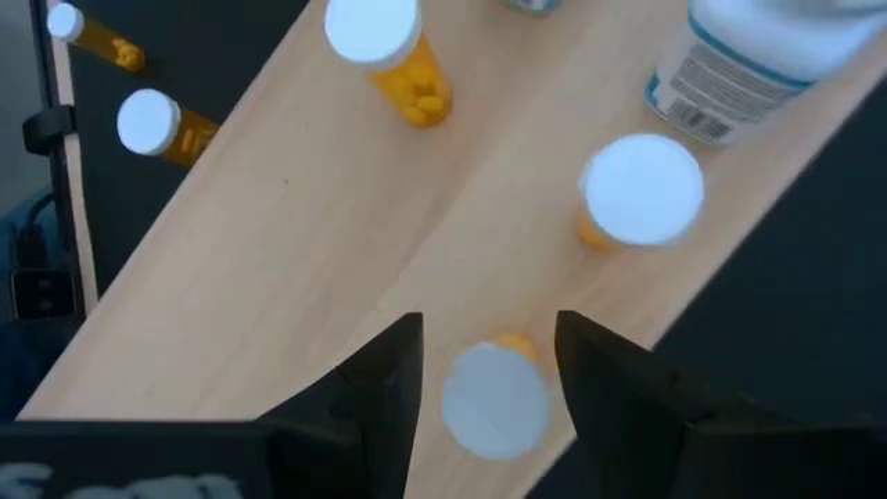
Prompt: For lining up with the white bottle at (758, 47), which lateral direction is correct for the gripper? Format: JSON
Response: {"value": "right"}

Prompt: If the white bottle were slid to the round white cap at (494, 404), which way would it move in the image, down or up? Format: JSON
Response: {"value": "down"}

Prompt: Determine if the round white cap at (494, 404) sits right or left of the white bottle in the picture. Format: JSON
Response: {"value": "left"}

